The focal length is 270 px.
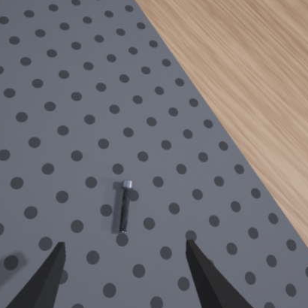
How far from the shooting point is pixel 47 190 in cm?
19.1

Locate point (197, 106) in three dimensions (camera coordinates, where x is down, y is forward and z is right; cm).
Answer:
(-4.5, 26.0, 3.8)

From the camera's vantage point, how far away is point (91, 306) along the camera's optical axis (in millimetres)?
174

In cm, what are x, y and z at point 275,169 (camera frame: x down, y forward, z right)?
(1.4, 26.1, 10.8)

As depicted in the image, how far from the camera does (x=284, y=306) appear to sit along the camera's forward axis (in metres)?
0.217

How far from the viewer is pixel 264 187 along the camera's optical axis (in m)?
0.250

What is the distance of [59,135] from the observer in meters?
0.208

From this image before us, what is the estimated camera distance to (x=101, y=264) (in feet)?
0.608

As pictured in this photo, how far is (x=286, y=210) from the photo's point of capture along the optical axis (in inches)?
9.81

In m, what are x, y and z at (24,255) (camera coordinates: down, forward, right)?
(0.068, 0.172, -0.087)

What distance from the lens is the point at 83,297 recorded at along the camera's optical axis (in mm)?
175

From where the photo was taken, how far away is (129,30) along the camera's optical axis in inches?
10.57
